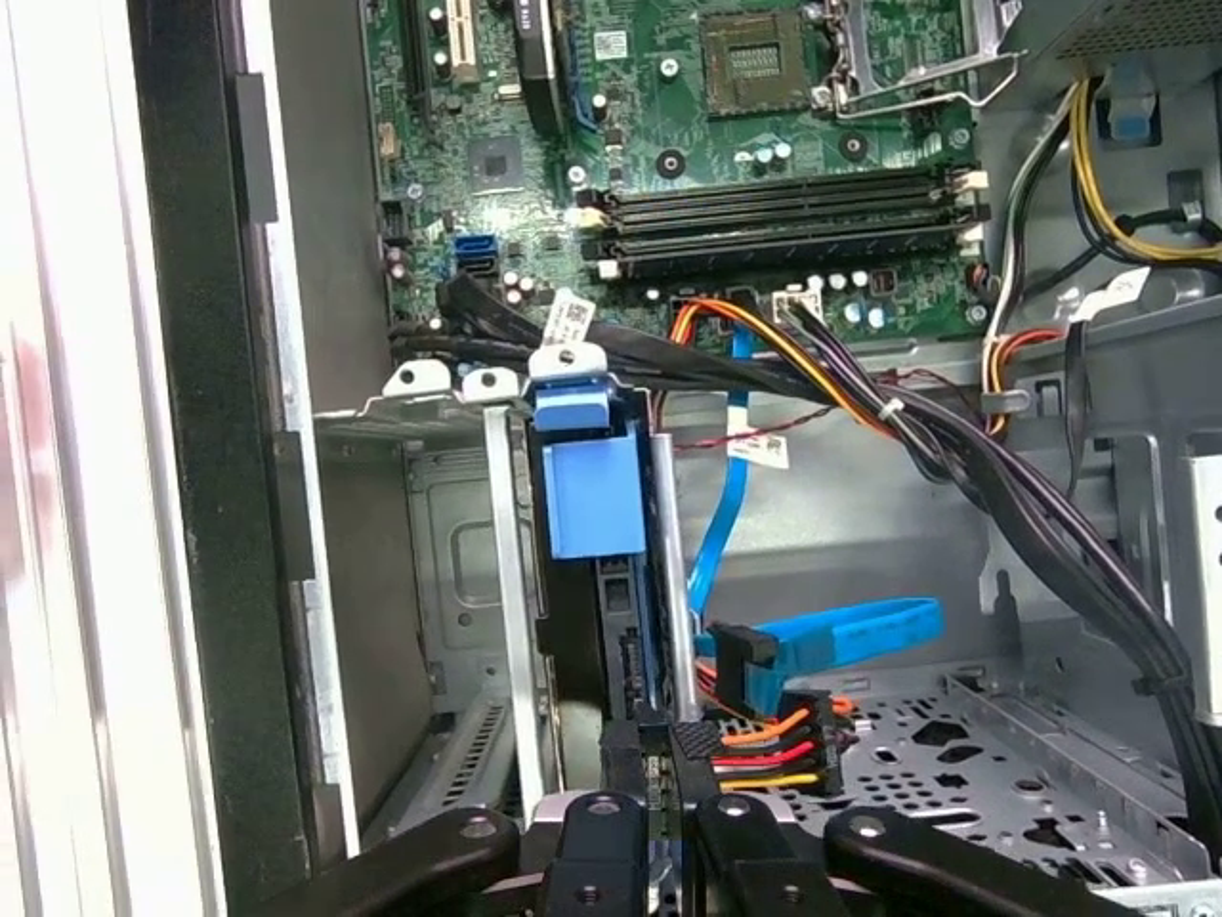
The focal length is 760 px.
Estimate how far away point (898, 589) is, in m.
0.327
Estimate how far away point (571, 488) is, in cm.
17.0
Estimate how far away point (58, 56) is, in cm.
32.8
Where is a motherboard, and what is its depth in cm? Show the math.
Pixel: (634, 153)
Opposite edges: (377, 170), (976, 170)
Size in the image = 976 - 377 = 599 px
Actual size ≈ 23.9 cm
Depth = focal length × actual size / size in the image = 760 × 23.9 / 599 = 30.3 cm
